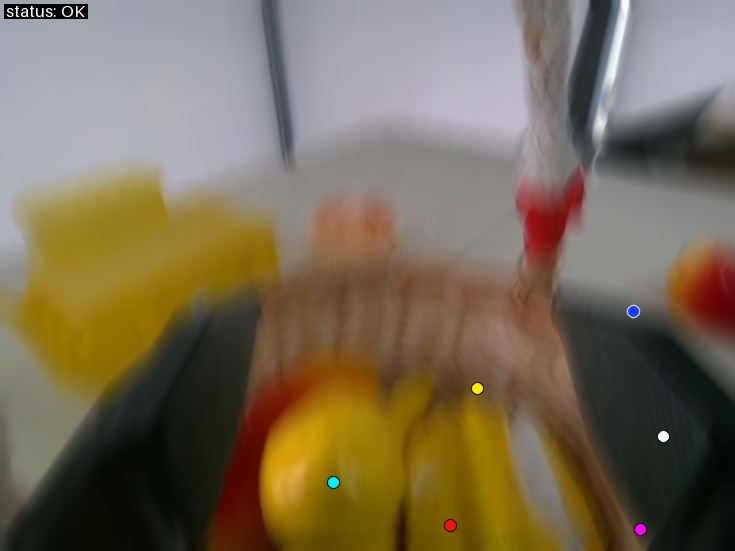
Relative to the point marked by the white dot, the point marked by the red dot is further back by ten centimetres.
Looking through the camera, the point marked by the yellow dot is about twenty-four centimetres away.
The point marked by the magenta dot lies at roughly seven centimetres from the camera.
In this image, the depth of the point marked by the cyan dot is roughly fifteen centimetres.
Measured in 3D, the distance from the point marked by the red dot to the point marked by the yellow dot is eight centimetres.
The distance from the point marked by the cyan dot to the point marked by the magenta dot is ten centimetres.
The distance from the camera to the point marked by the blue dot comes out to eight centimetres.
